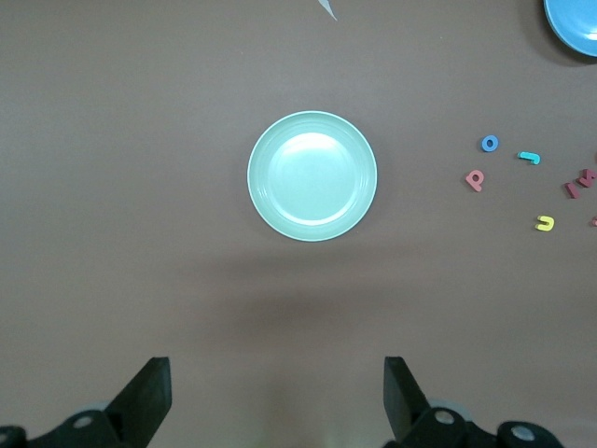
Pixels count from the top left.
<question>whats the distance to the green plate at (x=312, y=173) from the gripper fingers
Answer in centimetres. Reply in plain English.</question>
<answer>It measures 43.1 centimetres.</answer>
